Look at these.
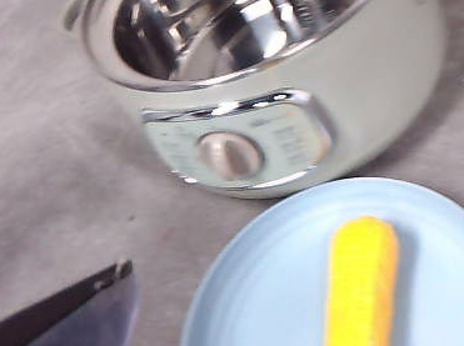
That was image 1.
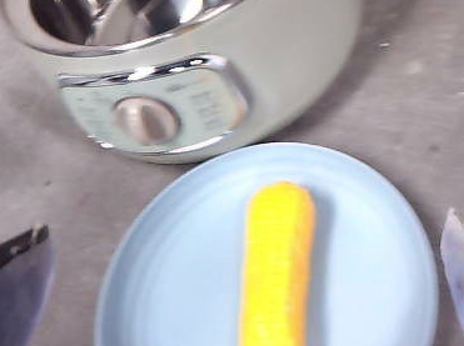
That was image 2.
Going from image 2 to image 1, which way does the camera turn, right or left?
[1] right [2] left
2
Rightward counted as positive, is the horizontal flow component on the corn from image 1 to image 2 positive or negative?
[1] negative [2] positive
1
